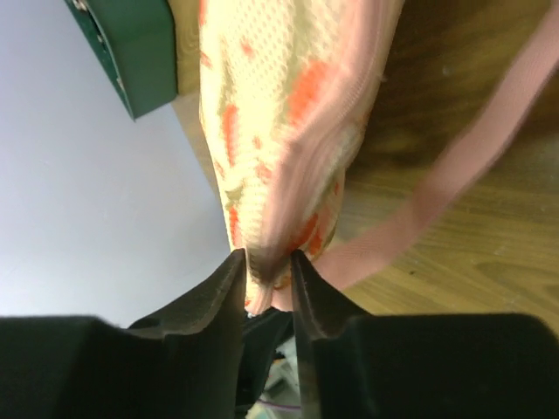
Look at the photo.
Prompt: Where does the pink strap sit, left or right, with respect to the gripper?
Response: right

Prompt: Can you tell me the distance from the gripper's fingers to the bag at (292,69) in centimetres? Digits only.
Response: 7.7

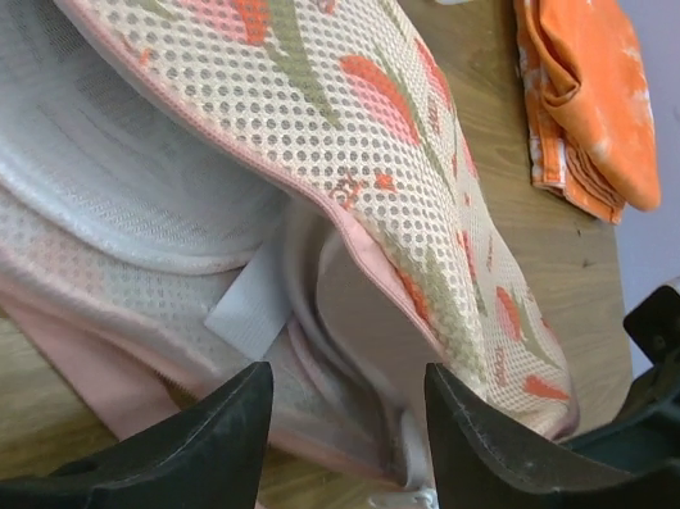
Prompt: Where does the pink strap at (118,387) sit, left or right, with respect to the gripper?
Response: left

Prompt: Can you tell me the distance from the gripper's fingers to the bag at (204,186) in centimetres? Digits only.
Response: 7.0

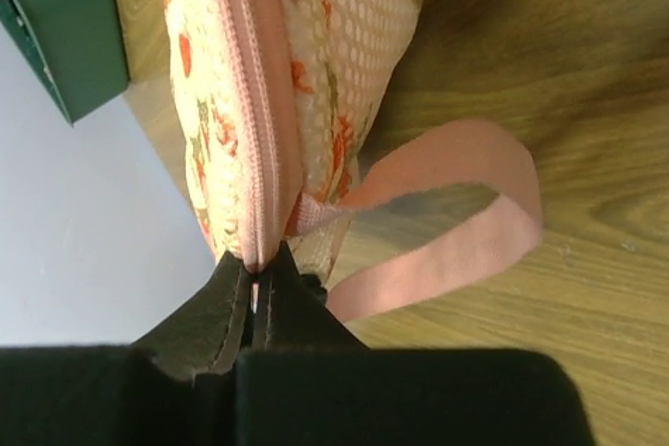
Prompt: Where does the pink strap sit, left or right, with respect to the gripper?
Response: right

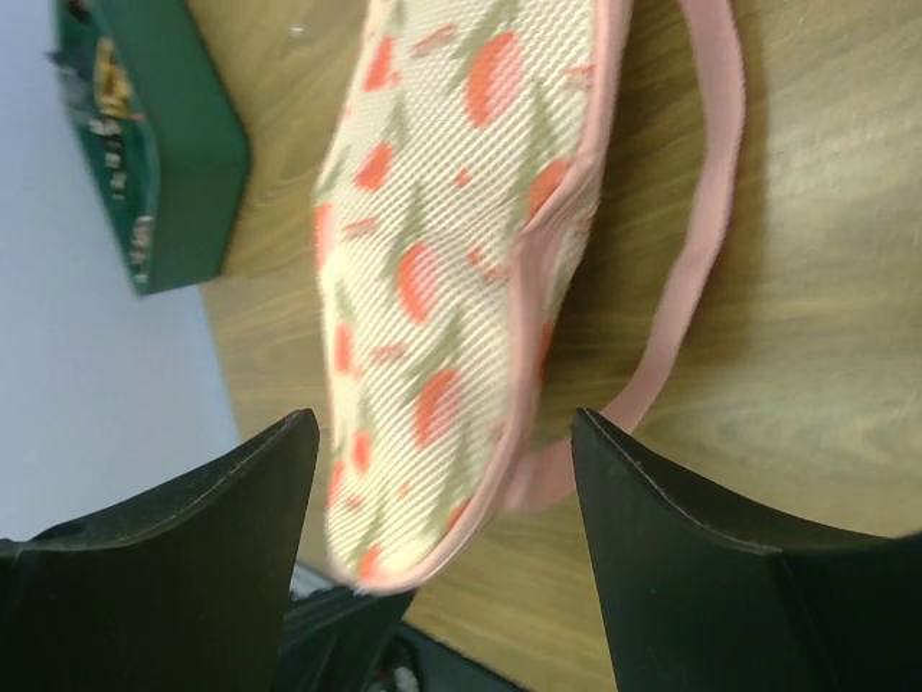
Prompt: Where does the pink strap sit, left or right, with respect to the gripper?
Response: right

